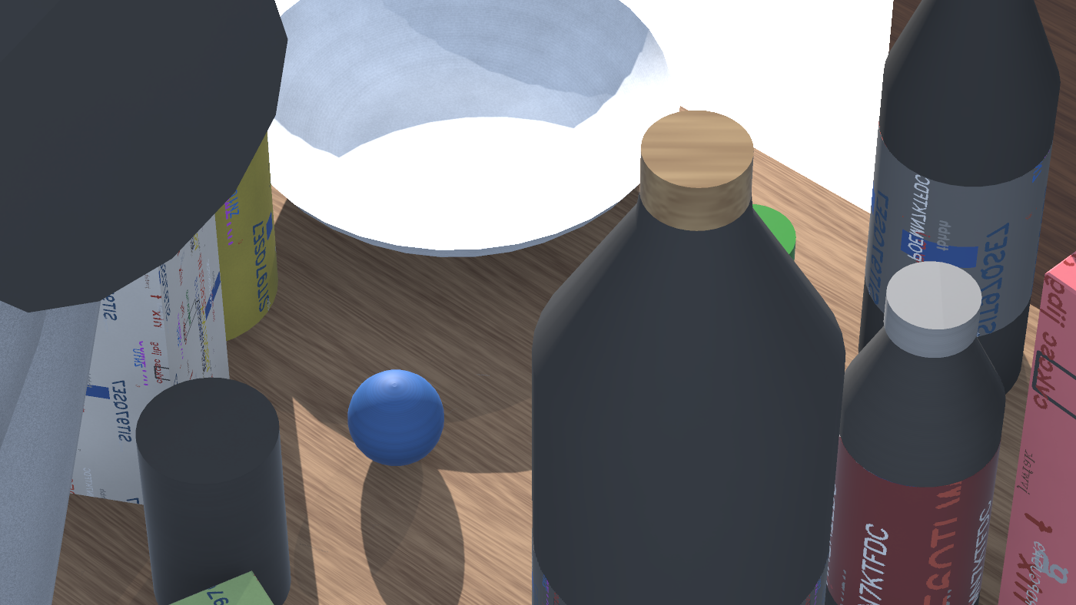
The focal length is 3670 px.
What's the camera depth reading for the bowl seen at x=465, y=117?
About 1.43 metres
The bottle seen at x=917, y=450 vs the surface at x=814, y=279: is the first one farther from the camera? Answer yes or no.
No
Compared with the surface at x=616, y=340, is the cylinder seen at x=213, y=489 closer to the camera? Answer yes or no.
No
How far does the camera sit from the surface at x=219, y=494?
About 1.20 metres
